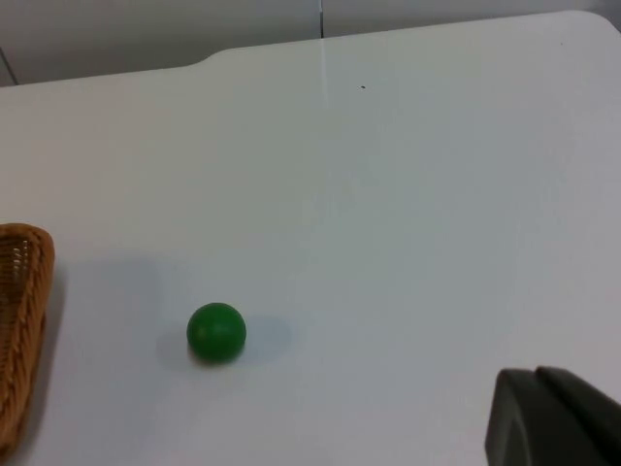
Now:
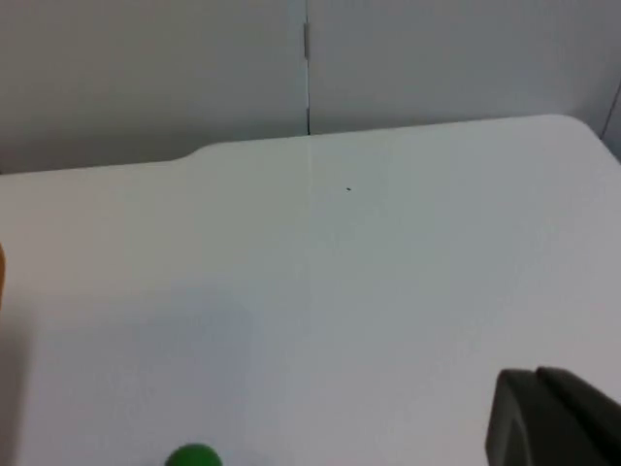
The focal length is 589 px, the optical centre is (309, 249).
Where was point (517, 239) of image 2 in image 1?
[534, 125]
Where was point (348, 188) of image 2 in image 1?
[363, 87]
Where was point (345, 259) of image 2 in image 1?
[360, 150]
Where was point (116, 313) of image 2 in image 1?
[137, 202]
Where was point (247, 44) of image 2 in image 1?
out of view
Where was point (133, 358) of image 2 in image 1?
[155, 241]
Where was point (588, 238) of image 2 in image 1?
[606, 122]
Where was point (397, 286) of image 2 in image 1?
[412, 172]
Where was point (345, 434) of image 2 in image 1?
[362, 301]
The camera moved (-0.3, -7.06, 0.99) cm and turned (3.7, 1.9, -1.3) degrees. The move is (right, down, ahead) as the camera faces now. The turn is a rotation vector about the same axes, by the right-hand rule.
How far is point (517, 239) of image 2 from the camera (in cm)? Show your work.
Same point in image 1: (534, 125)
Lens distortion: small
With the camera's turn undone = (534, 125) rotated by (-3.7, -1.9, 1.3) degrees = (512, 170)
Disparity in y = 170 − 239 = -69 px
Pixels from centre = 170 − 249 = -79 px
Depth = (focal length × move down − pixels from centre × move ahead) ÷ disparity = (589 × (-7.06) − (-79) × 0.99) ÷ (-69) = (-4158.34 − (-78.21)) ÷ (-69) = -4080.13 ÷ (-69) = 59.1 cm
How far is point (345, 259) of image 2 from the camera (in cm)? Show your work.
Same point in image 1: (360, 150)
Lens distortion: small
With the camera's turn undone = (360, 150) rotated by (-3.7, -1.9, 1.3) degrees = (342, 190)
Disparity in y = 190 − 259 = -69 px
Pixels from centre = 190 − 249 = -59 px
Depth = (focal length × move down − pixels from centre × move ahead) ÷ disparity = (589 × (-7.06) − (-59) × 0.99) ÷ (-69) = (-4158.34 − (-58.41)) ÷ (-69) = -4099.93 ÷ (-69) = 59.4 cm
